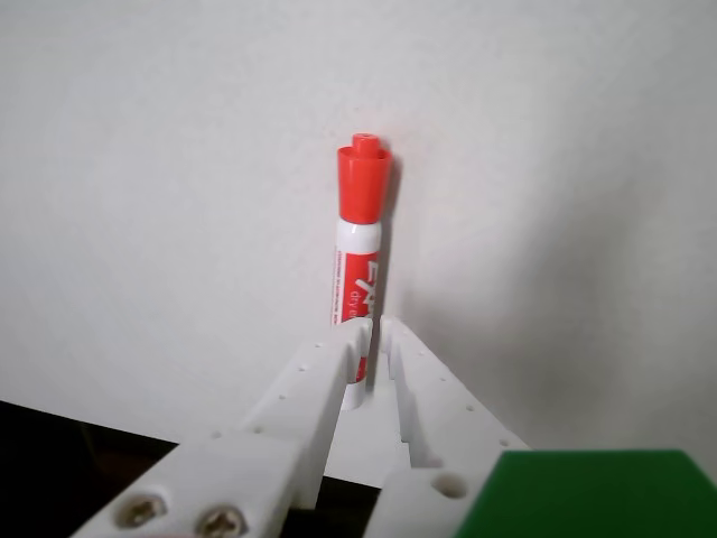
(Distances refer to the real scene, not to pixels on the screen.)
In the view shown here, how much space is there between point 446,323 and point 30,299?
8.71 inches

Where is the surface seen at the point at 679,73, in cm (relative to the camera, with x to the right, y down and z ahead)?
(9.5, -5.9, 11.2)

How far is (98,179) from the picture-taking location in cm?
16.7

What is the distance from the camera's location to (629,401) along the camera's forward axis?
163mm

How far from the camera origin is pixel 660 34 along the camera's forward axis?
0.358 ft

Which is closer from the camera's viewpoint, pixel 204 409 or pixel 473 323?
pixel 473 323

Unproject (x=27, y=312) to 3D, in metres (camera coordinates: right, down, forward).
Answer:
(-0.185, 0.021, 0.217)

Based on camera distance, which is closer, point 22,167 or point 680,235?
point 680,235

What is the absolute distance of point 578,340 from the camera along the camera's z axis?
0.510ft

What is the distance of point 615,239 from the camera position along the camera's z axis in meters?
0.136

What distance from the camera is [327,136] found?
14.1 cm

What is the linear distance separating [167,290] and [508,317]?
0.517ft

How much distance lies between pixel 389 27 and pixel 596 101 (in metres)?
0.068

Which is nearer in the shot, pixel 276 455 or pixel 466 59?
pixel 276 455

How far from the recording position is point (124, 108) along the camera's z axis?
14.9 cm

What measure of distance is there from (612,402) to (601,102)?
4.77 inches

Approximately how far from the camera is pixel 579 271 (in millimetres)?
143
